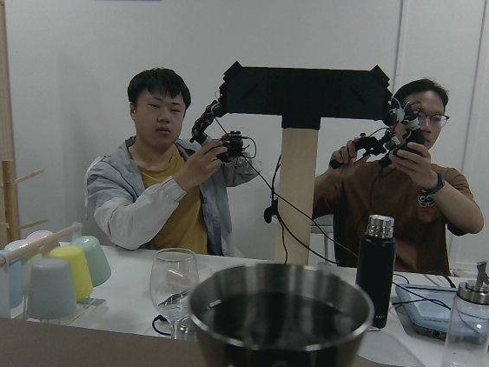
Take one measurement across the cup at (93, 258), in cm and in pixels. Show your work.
Real size ≈ 9.8 cm
Opposite edges: (82, 236), (104, 281)
Apparent size = √((104 − 82)² + (281 − 236)²) = 50 px
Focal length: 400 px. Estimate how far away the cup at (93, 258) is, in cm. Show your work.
Depth = focal length × real size ÷ apparent size = 400 × 9.8 ÷ 50 = 78.4 cm
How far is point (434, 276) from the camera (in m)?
1.143
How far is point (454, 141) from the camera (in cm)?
225.1
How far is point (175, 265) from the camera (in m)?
0.594
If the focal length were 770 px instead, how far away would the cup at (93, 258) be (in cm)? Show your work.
Depth = focal length × real size ÷ apparent size = 770 × 9.8 ÷ 50 = 150.9 cm
